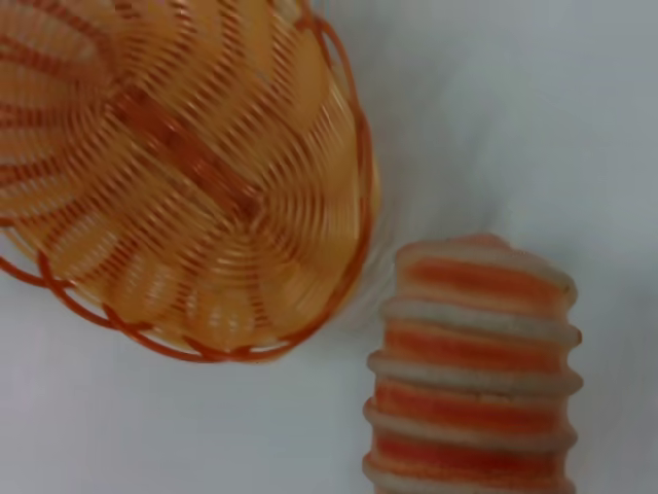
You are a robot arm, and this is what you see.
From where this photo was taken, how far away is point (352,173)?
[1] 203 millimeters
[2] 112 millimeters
1
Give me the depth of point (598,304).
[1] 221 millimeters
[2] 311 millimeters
1
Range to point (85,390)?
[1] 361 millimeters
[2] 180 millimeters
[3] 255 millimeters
3
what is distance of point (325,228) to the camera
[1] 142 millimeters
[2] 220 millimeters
2
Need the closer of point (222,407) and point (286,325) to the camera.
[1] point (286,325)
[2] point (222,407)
1
